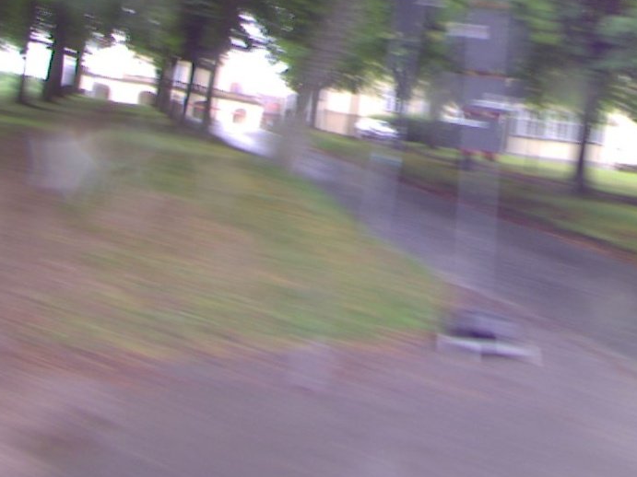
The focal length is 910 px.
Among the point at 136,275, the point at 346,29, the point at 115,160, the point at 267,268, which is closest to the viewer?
the point at 136,275

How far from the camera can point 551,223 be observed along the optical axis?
2098 centimetres

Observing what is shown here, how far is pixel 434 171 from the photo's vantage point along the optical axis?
3155cm

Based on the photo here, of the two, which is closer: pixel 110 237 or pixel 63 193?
pixel 110 237

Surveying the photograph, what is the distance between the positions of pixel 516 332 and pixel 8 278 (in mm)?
4020

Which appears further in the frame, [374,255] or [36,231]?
[374,255]

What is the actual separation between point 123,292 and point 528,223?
15917 millimetres

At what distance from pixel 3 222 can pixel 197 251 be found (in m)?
1.58

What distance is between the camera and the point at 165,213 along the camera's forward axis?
868 cm

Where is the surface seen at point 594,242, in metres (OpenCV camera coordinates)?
(5.87, 0.11, 18.81)

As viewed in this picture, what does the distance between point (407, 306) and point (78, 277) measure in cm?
299

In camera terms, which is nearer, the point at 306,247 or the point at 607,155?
the point at 306,247

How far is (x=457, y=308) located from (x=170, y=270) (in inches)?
99.6

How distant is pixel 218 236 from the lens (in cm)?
856

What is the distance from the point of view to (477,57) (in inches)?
323

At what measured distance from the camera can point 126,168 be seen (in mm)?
9729

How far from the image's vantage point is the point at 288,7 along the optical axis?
28672mm

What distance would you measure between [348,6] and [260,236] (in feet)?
11.6

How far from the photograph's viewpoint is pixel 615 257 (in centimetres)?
1717

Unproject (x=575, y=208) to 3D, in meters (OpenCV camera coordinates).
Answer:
(6.10, -0.65, 20.95)

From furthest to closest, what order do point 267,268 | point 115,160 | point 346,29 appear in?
point 346,29 → point 115,160 → point 267,268

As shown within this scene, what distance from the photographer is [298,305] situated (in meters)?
7.88

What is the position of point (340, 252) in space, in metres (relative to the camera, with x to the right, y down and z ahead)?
(0.25, 0.13, 9.39)
